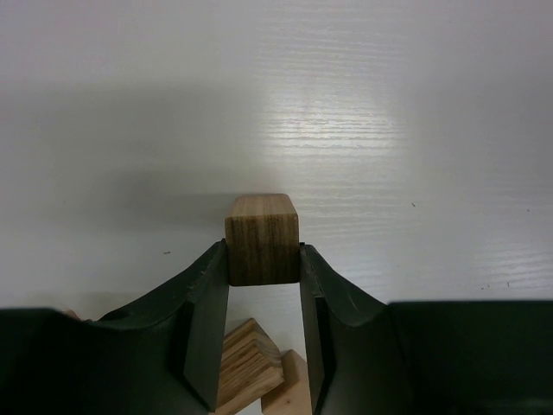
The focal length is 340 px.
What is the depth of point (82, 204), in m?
0.18
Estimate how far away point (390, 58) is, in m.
0.18
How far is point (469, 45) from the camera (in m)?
0.19
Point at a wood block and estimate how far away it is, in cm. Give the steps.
Location: (262, 228)
Edge pixels: (227, 241), (298, 238)
Apparent size = √((298 - 227)² + (241 - 238)²) = 71 px
True size ≈ 2.9 cm
Depth = focal length · true size / apparent size = 340 · 2.9 / 71 = 13.9 cm
